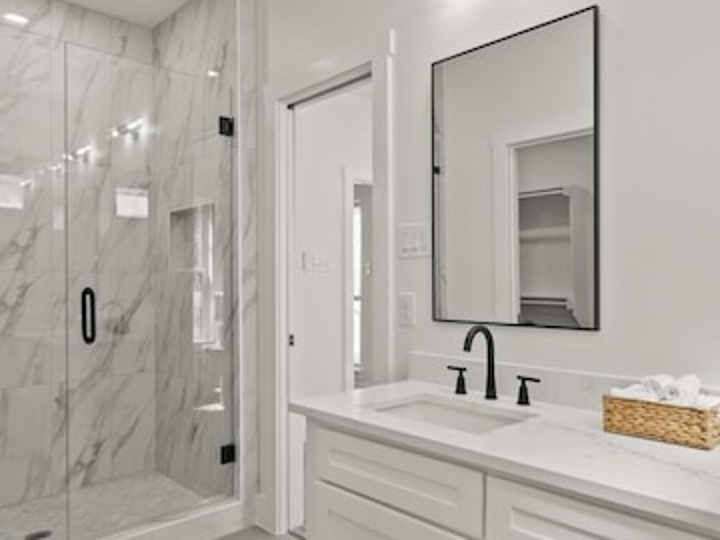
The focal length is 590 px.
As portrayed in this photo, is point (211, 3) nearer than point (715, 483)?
No

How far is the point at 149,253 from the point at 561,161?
2329 mm

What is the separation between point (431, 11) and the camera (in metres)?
2.18

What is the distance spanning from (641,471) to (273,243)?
220 cm

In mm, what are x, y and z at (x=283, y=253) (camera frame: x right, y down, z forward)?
(-367, -80, 2974)

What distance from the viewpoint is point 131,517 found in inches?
114

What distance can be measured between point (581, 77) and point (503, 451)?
111 centimetres

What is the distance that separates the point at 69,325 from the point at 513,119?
91.8 inches

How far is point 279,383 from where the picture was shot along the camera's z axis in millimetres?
2971

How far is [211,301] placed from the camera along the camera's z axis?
3214mm

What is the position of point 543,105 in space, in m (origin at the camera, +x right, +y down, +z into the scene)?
(0.57, -0.51, 1.80)

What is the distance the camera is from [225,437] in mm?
3139

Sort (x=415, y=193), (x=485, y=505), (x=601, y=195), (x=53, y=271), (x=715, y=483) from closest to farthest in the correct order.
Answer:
(x=715, y=483) < (x=485, y=505) < (x=601, y=195) < (x=415, y=193) < (x=53, y=271)

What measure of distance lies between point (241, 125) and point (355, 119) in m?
0.73

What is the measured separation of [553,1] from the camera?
1.78 meters

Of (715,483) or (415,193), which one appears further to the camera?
(415,193)

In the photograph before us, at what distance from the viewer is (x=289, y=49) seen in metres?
2.90

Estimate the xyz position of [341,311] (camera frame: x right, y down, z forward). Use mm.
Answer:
(-96, 238, 3399)

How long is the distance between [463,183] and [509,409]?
80 cm

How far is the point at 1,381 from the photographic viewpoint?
2.95 metres

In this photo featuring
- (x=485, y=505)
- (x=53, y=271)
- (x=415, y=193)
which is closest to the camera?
(x=485, y=505)

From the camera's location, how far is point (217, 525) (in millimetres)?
2937

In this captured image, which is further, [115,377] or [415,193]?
[115,377]
